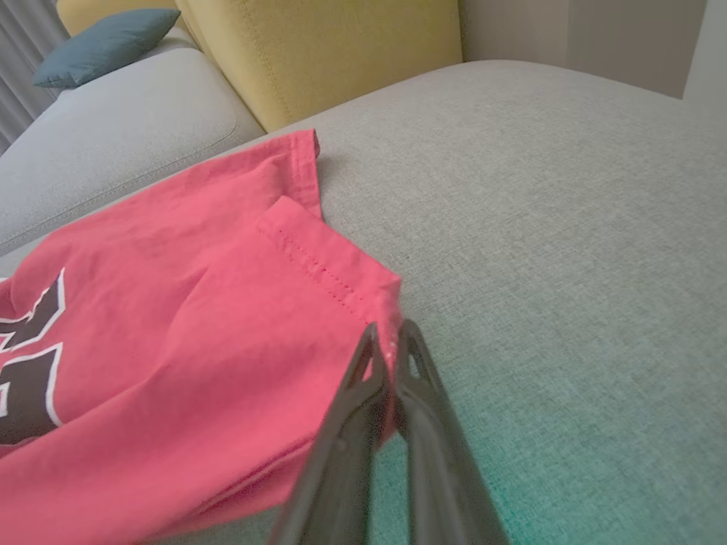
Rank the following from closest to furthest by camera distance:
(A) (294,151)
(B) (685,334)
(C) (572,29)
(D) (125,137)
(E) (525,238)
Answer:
(B) (685,334) → (E) (525,238) → (A) (294,151) → (C) (572,29) → (D) (125,137)

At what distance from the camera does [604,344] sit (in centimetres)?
14.2

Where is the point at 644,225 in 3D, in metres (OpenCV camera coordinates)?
(0.140, -0.024, 0.177)

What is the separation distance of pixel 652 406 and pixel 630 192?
0.12 meters

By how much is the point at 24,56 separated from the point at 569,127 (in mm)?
3938

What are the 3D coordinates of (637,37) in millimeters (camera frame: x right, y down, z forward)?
(345, -298, 459)

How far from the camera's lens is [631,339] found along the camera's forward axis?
0.463 feet

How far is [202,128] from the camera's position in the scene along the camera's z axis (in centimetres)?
61.0

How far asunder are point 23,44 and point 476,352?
399.0 centimetres

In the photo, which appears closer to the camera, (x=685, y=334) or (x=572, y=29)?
(x=685, y=334)

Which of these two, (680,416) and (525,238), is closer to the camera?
(680,416)

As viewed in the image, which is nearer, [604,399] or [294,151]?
[604,399]

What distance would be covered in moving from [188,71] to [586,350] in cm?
110.7

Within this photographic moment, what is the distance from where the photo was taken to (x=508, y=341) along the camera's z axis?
15.2 cm

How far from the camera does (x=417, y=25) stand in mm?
523

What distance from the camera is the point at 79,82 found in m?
1.34

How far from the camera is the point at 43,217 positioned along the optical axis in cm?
53.7

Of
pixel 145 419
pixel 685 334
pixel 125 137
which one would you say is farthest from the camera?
pixel 125 137

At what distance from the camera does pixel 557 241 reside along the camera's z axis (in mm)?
182

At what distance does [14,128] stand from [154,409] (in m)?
4.06

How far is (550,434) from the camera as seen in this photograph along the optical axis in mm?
126

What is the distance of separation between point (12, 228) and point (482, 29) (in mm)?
711

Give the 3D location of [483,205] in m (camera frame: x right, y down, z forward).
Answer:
(0.069, -0.038, 0.213)
